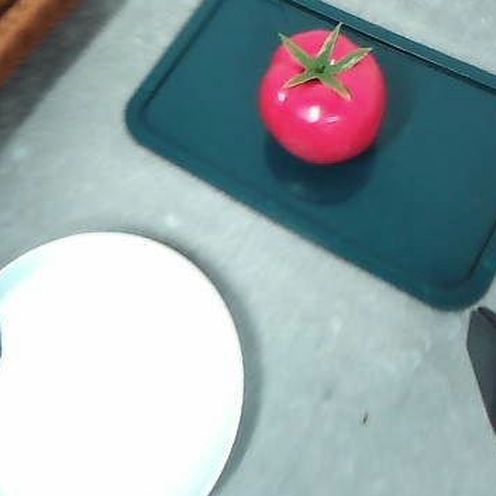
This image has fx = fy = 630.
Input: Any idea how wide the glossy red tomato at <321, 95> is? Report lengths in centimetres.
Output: 7.5 cm.
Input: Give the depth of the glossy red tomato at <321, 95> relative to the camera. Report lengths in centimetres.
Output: 36.7 cm.
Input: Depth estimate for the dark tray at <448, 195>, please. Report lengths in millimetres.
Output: 406 mm.
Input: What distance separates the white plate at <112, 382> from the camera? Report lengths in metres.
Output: 0.382 m.
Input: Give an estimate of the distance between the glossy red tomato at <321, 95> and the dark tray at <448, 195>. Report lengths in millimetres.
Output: 111 mm.
